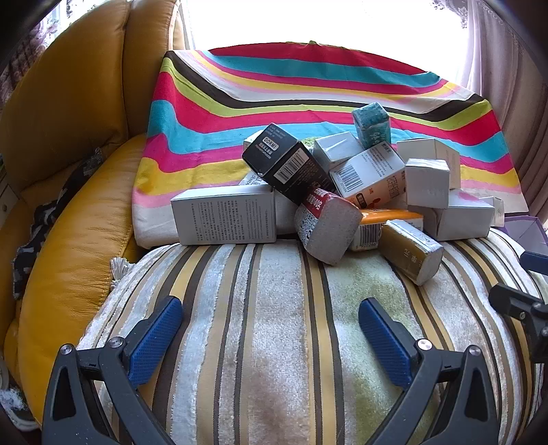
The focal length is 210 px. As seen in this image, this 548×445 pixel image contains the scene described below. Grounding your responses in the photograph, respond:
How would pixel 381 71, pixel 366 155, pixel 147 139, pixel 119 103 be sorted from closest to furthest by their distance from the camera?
pixel 366 155, pixel 147 139, pixel 119 103, pixel 381 71

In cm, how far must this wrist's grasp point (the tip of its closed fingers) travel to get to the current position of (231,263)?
3.1

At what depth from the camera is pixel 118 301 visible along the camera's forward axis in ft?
0.370

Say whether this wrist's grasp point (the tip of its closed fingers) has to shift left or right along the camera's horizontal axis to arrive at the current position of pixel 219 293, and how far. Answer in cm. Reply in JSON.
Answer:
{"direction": "left", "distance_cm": 2.8}

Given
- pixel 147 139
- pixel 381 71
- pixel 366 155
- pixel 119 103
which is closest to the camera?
pixel 366 155

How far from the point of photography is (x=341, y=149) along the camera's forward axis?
0.185 m

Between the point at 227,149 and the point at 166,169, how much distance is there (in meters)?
0.094

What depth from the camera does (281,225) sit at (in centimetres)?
18.0

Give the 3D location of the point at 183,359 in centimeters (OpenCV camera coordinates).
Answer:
(-3.9, 5.5, 7.8)

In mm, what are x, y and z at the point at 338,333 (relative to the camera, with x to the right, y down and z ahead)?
(33, 46, 89)

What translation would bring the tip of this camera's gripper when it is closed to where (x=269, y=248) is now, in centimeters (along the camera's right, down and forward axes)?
(0.0, -2.6, 2.8)

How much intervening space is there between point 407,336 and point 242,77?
62.7cm

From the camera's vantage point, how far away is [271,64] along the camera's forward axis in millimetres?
470

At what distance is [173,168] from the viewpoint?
10.56 inches

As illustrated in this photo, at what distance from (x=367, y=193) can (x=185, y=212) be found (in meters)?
0.156

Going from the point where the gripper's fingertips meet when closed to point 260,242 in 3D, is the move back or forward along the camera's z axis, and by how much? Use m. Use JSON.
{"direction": "forward", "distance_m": 0.038}

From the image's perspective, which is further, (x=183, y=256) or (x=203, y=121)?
(x=203, y=121)

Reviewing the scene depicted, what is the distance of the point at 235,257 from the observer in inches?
5.69

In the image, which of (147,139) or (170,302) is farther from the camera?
(147,139)

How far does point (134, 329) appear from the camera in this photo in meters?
0.071

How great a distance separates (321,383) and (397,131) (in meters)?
0.432

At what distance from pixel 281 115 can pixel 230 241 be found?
0.304m

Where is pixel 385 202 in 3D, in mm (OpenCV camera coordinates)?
(114, -34, 185)

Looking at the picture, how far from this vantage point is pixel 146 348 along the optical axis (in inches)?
2.54

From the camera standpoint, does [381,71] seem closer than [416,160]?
No

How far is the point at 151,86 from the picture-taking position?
27.9cm

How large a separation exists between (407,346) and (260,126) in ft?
1.183
